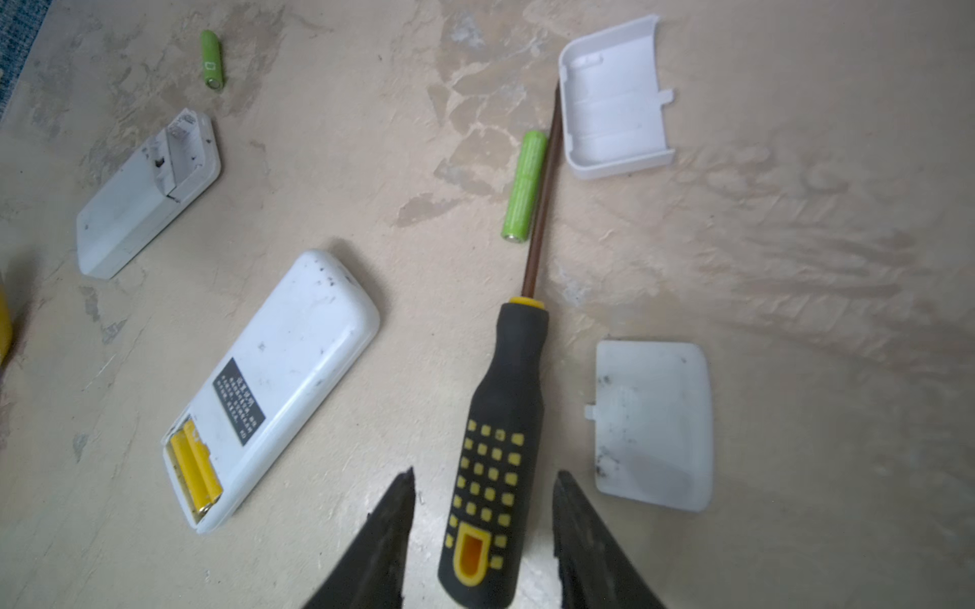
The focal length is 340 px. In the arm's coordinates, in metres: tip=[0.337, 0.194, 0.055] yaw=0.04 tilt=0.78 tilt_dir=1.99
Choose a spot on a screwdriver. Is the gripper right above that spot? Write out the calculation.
Screwdriver: pixel (506, 396)
Spot straight below the gripper: (494, 482)
Offset right in the image ≈ 0.004 m
Offset up in the image ≈ 0.025 m
Image right, in the arm's axes = (cos(yaw), sin(yaw)) = (cos(0.04), sin(0.04)) = (0.999, 0.040)
Image up, in the arm's axes = (-sin(yaw), cos(yaw)) = (-0.040, 0.999)
Move = offset right · image right + offset up · image up = 0.004 · (0.999, 0.040) + 0.025 · (-0.040, 0.999) = (0.003, 0.025) m
New position = tip + move = (0.337, 0.194) + (0.003, 0.025) = (0.340, 0.219) m
Distance to move = √(0.003² + 0.025²) = 0.025 m
Lined up (within 0.02 m)? 0.025 ≥ 0.02, so no
